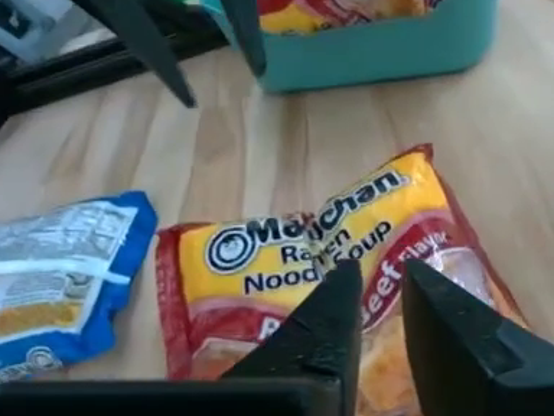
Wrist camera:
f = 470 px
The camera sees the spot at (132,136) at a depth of 15.9 inches.
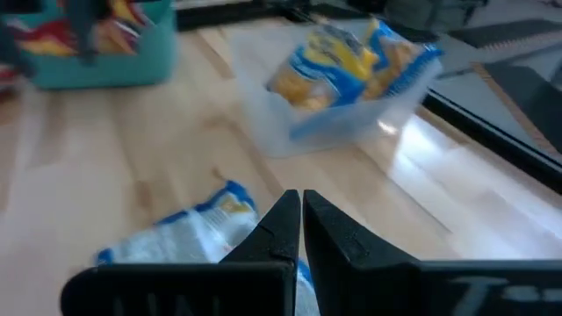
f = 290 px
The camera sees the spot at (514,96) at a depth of 75.5 inches.
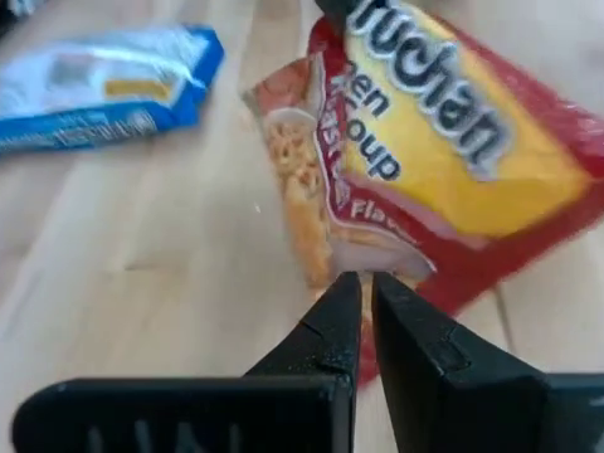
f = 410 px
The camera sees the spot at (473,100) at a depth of 4.0 inches.
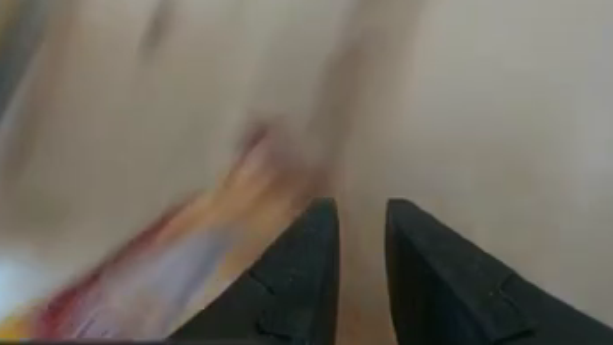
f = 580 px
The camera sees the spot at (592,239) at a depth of 5.3 inches.
